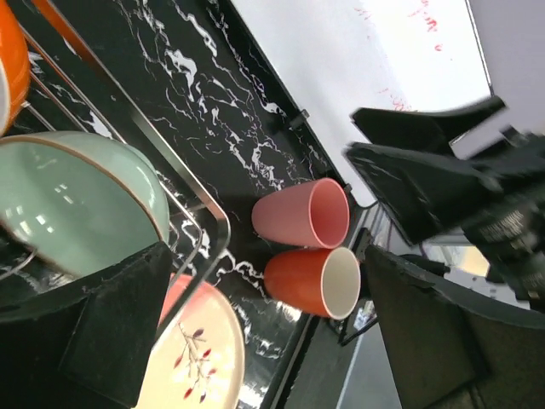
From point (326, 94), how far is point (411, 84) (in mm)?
141

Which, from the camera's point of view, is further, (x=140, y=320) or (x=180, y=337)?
(x=180, y=337)

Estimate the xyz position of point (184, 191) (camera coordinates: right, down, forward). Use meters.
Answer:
(-0.098, -0.018, 0.363)

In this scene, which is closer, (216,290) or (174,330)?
(174,330)

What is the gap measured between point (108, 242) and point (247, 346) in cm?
24.4

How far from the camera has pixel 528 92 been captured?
1.743 ft

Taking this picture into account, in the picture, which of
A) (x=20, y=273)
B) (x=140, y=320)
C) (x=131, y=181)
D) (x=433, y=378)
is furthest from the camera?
(x=20, y=273)

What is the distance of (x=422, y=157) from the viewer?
21.1 centimetres

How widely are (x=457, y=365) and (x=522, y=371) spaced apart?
0.020 m

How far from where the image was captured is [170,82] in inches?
14.16

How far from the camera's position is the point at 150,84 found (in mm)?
342

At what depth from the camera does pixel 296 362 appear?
0.475 meters

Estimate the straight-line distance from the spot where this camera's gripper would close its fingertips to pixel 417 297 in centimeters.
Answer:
6.8

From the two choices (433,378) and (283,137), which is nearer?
(433,378)

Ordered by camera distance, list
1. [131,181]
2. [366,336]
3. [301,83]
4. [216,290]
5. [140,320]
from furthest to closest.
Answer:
[366,336]
[301,83]
[216,290]
[131,181]
[140,320]

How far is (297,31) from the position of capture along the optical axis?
43.4cm

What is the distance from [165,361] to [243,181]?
221 millimetres

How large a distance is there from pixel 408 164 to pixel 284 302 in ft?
0.875

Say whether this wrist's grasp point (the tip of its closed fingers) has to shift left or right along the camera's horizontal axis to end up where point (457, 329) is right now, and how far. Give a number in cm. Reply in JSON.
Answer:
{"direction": "right", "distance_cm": 4.5}

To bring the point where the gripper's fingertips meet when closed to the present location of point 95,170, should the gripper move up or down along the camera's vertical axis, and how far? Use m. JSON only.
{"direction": "up", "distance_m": 0.042}

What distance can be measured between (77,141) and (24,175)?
0.046 m

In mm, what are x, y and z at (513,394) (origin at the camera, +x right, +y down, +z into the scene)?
(46, 36, 63)

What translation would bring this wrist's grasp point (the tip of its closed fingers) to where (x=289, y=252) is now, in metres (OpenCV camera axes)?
(0.022, 0.038, 0.273)

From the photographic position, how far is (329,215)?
0.408 meters

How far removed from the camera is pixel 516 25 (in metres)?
0.476

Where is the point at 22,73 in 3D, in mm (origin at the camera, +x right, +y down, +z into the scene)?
(-137, -73, 179)

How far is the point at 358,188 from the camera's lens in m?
0.559
